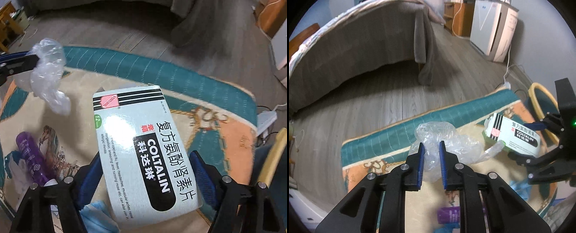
> Taking depth into account, what's the distance between the spot at pixel [50, 183] and the grey wood floor @ [128, 32]?
63 centimetres.
> In this picture, how far from the camera is the grey wood floor @ [128, 32]?
53 centimetres.
> the spot at pixel [203, 111] or the spot at pixel [164, 181] nearer to camera
The spot at pixel [164, 181].
